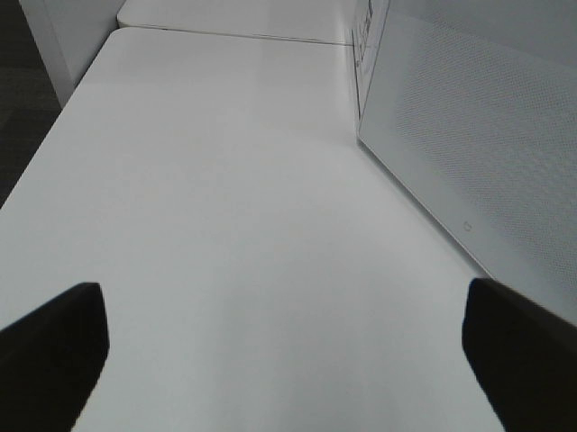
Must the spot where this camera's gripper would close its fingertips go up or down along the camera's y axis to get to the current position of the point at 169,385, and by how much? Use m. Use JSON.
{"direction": "down", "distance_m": 0.117}

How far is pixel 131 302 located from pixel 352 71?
46.7cm

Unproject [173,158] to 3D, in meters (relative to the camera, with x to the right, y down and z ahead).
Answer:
(-0.134, -0.045, 0.528)

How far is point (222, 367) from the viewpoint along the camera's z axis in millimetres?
363

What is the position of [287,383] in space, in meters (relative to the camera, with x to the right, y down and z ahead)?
(0.000, 0.150, 0.357)

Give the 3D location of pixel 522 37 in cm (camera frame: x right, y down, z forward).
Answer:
(17.0, -11.5, 32.3)

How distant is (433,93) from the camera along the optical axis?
43.1cm

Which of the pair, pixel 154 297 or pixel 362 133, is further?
pixel 362 133

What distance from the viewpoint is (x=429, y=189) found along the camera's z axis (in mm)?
479

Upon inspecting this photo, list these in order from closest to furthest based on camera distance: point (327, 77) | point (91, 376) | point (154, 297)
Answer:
point (91, 376) → point (154, 297) → point (327, 77)

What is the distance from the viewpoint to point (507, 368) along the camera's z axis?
0.337 ft

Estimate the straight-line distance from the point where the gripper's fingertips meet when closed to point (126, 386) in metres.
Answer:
0.286

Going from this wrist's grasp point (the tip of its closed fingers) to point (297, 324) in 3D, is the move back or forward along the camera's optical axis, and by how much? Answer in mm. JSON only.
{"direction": "forward", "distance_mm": 271}

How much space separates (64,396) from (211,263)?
33.3 centimetres

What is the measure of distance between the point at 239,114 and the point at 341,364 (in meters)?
0.350

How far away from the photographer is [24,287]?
0.404 meters

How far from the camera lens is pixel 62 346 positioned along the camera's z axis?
0.322 feet

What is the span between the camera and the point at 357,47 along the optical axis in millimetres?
665

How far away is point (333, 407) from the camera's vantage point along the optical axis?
0.347m

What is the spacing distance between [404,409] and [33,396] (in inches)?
12.68

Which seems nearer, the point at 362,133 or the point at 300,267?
the point at 300,267

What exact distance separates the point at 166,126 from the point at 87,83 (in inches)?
5.96

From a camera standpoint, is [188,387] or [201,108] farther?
[201,108]

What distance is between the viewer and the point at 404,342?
386 millimetres

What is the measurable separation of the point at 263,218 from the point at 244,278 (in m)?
0.077

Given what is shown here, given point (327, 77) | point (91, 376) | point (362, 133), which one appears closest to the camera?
point (91, 376)

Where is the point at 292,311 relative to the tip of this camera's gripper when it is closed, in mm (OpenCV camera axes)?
(5, 72, 280)
